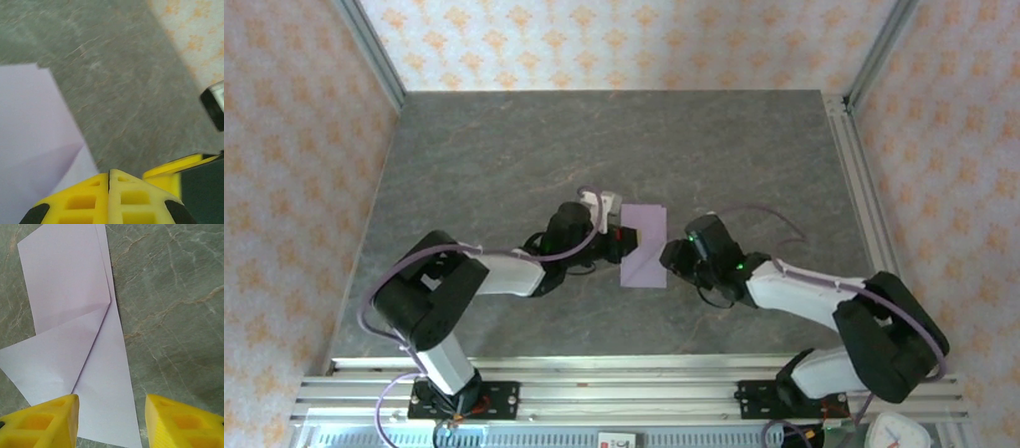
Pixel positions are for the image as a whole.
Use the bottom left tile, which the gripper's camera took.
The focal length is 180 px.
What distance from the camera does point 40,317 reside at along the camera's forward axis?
18.7 centimetres

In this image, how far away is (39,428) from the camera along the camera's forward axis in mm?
74

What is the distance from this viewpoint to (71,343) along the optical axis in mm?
162

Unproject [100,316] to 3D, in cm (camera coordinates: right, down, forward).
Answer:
(-0.9, -1.5, 14.2)

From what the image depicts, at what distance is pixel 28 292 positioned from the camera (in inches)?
7.79

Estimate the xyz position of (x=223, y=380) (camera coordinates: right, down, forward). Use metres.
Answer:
(0.060, 0.024, 0.097)

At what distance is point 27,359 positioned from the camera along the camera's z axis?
0.659 feet

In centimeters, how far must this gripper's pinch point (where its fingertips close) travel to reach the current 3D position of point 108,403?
5.2

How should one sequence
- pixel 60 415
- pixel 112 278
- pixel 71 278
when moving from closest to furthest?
pixel 60 415 < pixel 112 278 < pixel 71 278

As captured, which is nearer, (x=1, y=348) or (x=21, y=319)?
(x=21, y=319)

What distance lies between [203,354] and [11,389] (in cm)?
22.8

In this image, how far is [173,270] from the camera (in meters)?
0.11

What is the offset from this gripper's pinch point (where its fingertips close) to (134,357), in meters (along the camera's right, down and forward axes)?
(0.015, -0.020, 0.034)

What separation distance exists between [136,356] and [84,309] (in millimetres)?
60

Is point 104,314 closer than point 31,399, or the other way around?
point 104,314

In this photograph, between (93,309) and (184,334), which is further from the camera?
(93,309)

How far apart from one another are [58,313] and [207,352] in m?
0.13

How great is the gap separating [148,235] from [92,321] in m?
0.07

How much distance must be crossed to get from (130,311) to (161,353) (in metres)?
0.04

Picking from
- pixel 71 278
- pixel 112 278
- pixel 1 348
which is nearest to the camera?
pixel 112 278

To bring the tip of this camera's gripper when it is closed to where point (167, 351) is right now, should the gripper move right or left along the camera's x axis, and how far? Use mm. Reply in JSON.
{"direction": "right", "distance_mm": 34}

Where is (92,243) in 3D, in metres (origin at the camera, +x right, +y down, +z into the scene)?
(-0.016, -0.073, 0.144)

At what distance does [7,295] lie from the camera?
22.4 centimetres

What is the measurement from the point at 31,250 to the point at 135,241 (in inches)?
4.97

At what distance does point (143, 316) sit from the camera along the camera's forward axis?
122 mm

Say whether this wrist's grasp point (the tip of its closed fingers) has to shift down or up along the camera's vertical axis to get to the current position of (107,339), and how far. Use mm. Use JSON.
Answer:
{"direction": "up", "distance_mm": 31}

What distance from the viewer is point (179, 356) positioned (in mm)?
110
